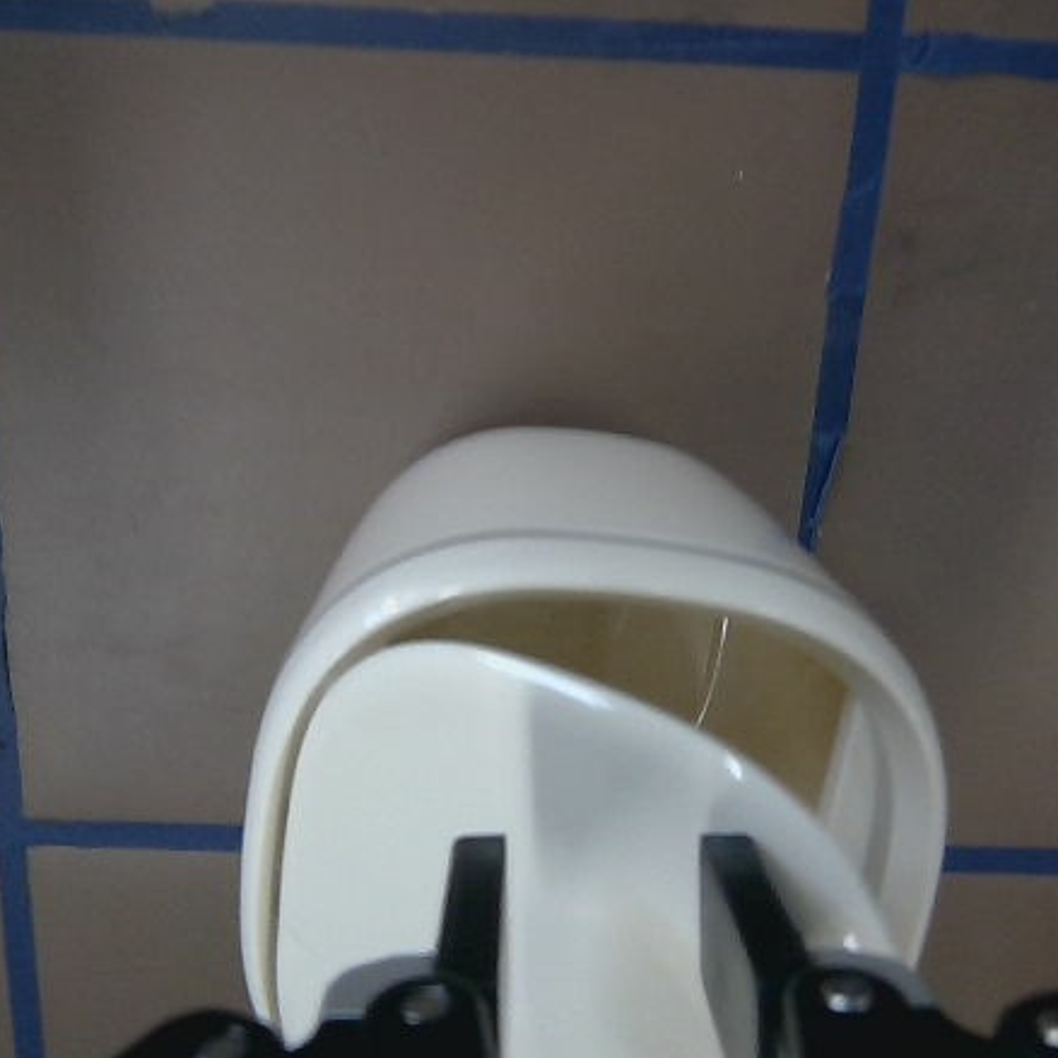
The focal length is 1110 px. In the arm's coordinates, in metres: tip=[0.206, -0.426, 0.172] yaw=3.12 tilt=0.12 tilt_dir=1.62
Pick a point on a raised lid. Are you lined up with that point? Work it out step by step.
Raised lid: pixel (574, 767)
Going straight down, the gripper lands at: (599, 862)
Gap right in the image: about -0.003 m
Gap up in the image: about 0.015 m
Image right, in the arm's axes = (cos(yaw), sin(yaw)) = (cos(3.12), sin(3.12)) = (-1.000, 0.022)
Image up, in the arm's axes = (-sin(yaw), cos(yaw)) = (-0.022, -1.000)
Move = gap right * image right + gap up * image up = -0.003 * (-1.000, 0.022) + 0.015 * (-0.022, -1.000) = (0.003, -0.015) m
New position = tip + move = (0.206, -0.426) + (0.003, -0.015) = (0.209, -0.441) m
Length of the move = sqrt(0.003^2 + (-0.015)^2) = 0.015 m
Lined up (within 0.02 m)? 0.015 < 0.02, so yes
